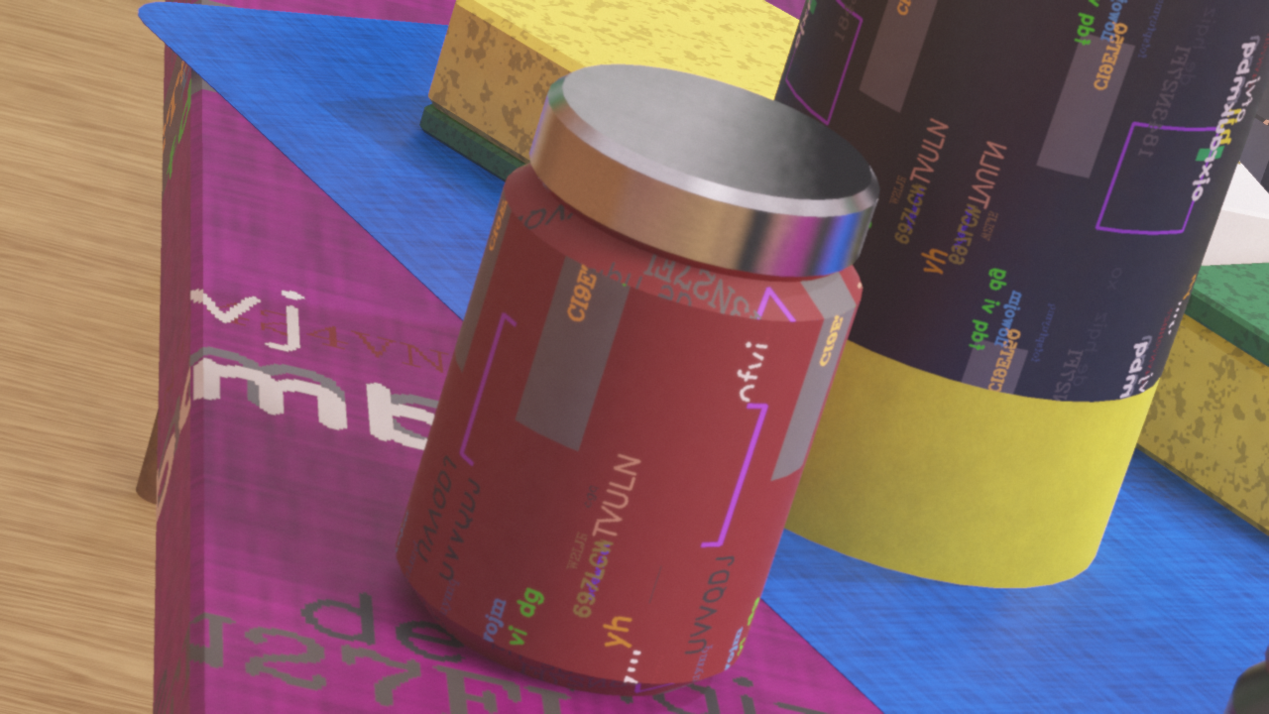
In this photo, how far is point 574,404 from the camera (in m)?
0.789

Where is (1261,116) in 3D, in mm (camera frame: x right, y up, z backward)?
(152, 58, -1153)

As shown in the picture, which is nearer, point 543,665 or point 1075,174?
point 543,665

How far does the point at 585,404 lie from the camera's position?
31.03 inches

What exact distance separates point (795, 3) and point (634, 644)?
1.462ft

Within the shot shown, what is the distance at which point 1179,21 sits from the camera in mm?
864

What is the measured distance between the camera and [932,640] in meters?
0.875

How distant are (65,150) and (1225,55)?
232.9 centimetres

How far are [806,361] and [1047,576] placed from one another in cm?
13.6

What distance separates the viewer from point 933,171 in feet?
2.868

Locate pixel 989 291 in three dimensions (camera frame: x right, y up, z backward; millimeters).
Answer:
(66, 12, -879)

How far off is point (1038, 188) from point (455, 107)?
0.205 metres

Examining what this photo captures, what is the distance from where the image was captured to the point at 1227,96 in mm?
880

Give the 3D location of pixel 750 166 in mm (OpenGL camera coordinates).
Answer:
(19, 32, -790)

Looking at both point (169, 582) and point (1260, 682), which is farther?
point (169, 582)

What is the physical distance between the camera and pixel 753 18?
108.6 cm

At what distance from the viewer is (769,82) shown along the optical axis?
3.430 ft

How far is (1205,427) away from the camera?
982 millimetres

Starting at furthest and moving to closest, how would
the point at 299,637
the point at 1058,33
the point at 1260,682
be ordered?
the point at 1058,33 → the point at 299,637 → the point at 1260,682

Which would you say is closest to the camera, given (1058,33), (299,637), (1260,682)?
(1260,682)

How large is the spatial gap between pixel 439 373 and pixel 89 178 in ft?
7.276
